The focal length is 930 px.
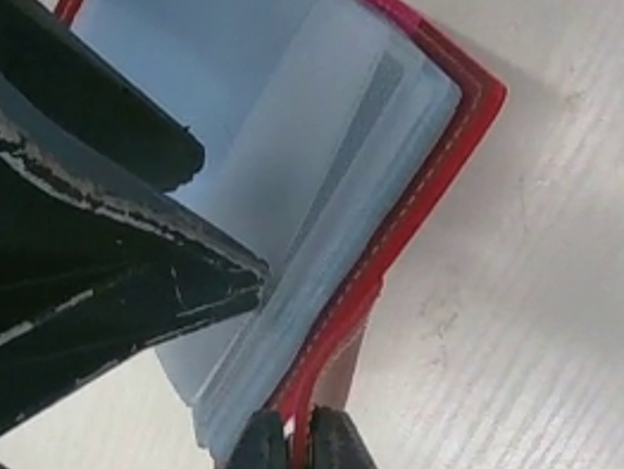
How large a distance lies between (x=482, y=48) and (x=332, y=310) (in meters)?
0.08

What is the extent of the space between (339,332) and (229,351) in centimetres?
2.6

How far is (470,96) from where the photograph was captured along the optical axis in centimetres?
17.7

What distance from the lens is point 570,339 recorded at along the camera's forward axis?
8.81 inches

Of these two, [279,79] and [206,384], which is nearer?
[206,384]

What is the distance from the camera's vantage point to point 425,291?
9.26 inches

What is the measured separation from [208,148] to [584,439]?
0.394ft

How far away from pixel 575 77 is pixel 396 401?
3.59 inches

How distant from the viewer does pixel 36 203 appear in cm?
14.3

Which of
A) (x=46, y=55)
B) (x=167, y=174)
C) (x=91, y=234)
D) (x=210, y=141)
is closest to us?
(x=91, y=234)

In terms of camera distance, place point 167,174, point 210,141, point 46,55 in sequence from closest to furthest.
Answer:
point 46,55 < point 167,174 < point 210,141

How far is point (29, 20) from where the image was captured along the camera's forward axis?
0.17 m

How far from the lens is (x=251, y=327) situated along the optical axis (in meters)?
0.19

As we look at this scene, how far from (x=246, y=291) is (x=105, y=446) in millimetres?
114

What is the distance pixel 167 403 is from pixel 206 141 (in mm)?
77

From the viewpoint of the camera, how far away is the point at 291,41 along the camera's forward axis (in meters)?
0.23

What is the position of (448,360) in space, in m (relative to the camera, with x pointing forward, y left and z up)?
(0.235, -0.035, -0.032)

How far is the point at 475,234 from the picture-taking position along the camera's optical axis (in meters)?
0.23

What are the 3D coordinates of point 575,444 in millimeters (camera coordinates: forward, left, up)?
(225, -65, -52)

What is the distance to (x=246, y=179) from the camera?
0.745ft

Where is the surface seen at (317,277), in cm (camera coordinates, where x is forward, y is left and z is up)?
(18.2, -0.1, -0.9)

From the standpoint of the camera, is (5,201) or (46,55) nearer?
(5,201)

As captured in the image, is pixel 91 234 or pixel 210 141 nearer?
pixel 91 234
